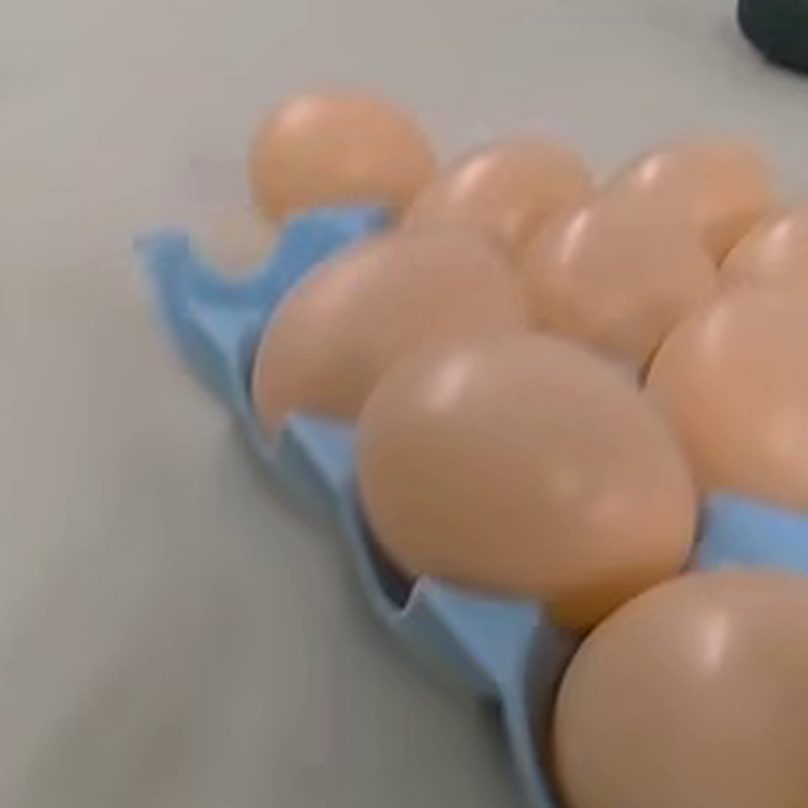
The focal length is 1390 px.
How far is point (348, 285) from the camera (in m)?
0.24
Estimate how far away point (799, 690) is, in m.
0.16
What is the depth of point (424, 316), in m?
0.23
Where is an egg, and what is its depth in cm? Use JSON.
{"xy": [526, 470], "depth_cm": 19.2}
